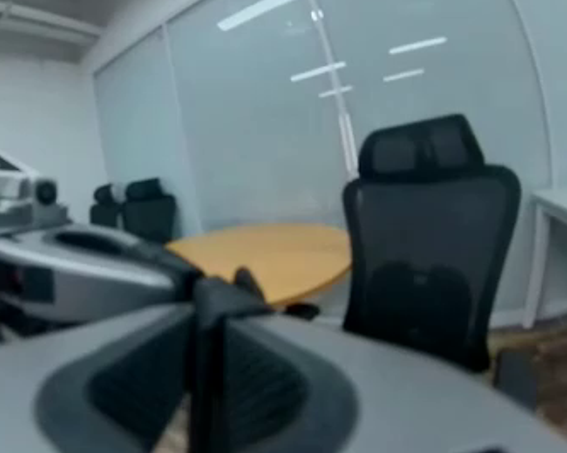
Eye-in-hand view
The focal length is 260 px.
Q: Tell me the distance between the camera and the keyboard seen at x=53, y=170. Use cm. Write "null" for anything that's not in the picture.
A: null
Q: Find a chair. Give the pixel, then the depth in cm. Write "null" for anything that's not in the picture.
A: x=433, y=249, 74cm
